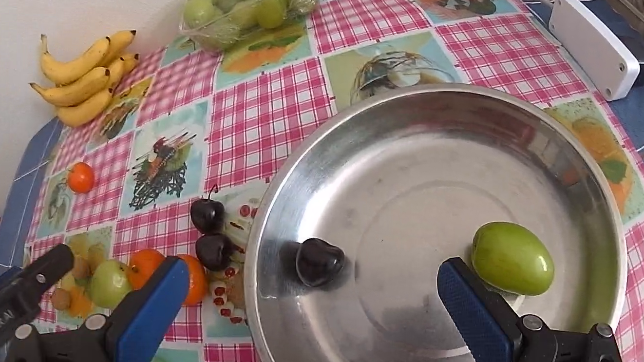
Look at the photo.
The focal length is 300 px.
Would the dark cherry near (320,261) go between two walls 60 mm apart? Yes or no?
yes
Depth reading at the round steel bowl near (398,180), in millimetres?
It's about 200 mm away.
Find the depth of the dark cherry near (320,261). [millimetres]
Somewhere near 167 mm.
